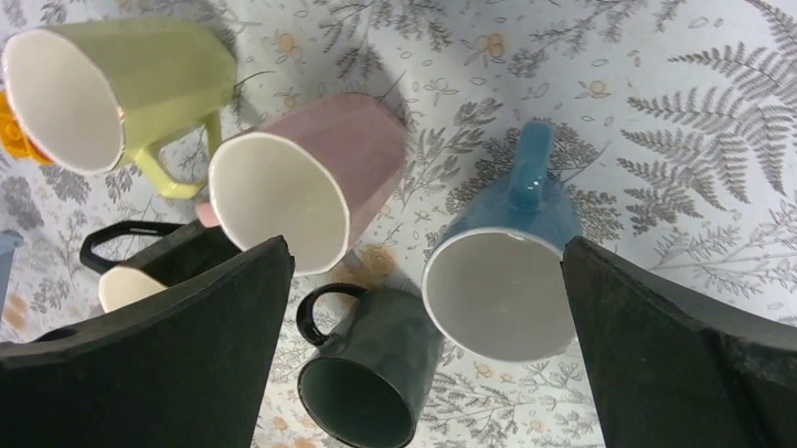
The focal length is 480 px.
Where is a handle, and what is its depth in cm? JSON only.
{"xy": [315, 337], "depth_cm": 33.0}
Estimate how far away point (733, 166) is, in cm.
26.9
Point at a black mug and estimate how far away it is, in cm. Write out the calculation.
Position in the image: (350, 412)
Edges: (305, 365), (435, 365)
Size in pixels = 435 - 305 = 130 px
True size ~ 9.3 cm
Depth = focal length * true size / size in pixels = 480 * 9.3 / 130 = 34.3 cm
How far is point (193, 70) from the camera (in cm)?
29.9
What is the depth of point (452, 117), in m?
0.311
